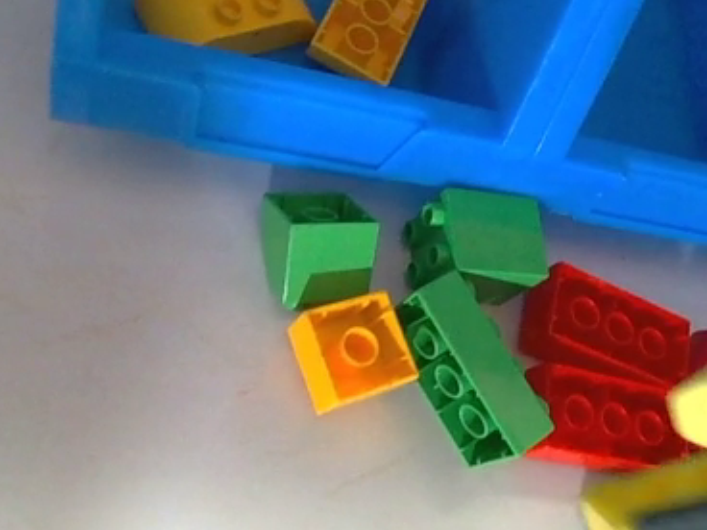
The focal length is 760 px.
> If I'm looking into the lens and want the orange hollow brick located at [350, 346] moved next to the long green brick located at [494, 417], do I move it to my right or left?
Left
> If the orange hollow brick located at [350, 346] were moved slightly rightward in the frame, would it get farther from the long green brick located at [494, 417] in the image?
No
